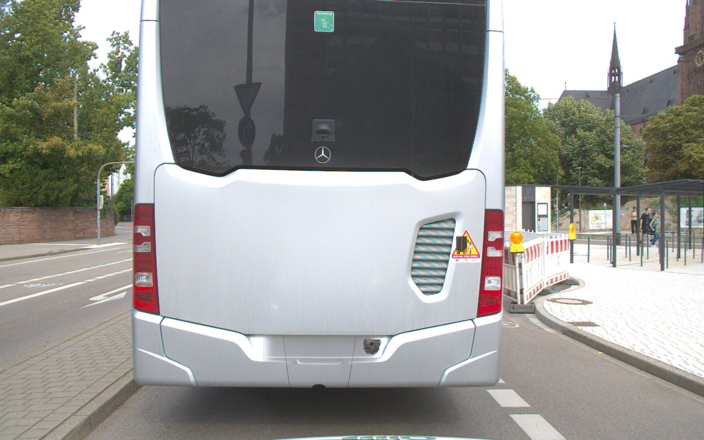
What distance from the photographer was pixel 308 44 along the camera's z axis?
149 inches

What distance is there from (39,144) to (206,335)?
41.8 metres

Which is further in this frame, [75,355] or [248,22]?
[75,355]

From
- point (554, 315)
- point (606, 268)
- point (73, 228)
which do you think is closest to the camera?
point (554, 315)

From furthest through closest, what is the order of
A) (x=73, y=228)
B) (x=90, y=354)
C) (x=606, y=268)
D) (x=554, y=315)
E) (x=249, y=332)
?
1. (x=73, y=228)
2. (x=606, y=268)
3. (x=554, y=315)
4. (x=90, y=354)
5. (x=249, y=332)

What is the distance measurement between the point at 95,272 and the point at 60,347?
13.1 metres

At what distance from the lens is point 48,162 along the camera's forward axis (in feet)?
135

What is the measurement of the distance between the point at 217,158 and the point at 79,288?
11966 mm

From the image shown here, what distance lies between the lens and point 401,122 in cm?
379

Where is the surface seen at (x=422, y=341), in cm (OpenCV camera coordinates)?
(42, 77, 380)

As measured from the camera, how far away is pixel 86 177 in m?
42.6

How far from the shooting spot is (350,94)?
3821 mm

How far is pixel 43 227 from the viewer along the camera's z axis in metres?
40.8

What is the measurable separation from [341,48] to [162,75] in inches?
45.8

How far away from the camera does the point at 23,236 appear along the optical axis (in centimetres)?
3906

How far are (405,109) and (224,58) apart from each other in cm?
121

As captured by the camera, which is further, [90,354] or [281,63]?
[90,354]

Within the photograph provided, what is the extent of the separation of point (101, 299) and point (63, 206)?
137ft

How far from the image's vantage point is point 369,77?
12.6 feet

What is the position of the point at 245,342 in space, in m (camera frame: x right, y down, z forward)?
(-0.72, 0.77, 3.80)

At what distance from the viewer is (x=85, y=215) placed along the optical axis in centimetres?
4582

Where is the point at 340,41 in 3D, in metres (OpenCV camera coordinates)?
(-0.11, -1.08, 3.83)

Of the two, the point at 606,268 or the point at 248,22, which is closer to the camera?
the point at 248,22
